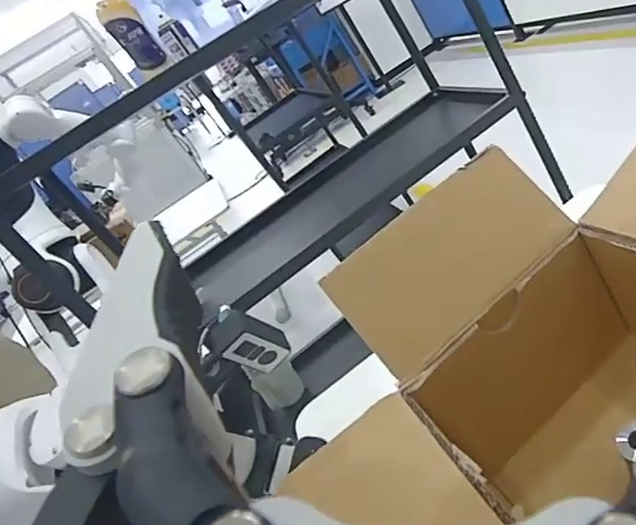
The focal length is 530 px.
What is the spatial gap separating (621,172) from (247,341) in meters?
0.38

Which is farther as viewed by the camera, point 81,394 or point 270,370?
point 270,370

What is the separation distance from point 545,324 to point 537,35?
3.81 m

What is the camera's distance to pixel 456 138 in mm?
898

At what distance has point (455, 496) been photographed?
365 mm

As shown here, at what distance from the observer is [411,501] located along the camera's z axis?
38.2cm

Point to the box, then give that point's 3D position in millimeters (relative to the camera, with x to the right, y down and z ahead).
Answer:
(516, 345), at (174, 84, 479)

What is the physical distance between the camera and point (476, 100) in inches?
38.94

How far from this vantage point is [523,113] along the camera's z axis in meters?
0.93

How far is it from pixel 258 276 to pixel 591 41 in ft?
10.03

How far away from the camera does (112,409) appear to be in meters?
0.09

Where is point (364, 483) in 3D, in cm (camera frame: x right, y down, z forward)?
(3.3, 16.2, 42.1)

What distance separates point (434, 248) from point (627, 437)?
24.1 centimetres

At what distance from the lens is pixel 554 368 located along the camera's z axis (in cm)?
49.7

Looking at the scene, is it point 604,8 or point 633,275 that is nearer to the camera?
point 633,275

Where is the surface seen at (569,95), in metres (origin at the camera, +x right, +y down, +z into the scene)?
(1.287, -0.832, 2.553)

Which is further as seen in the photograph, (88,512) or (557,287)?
(557,287)

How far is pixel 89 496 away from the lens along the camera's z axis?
0.09 metres
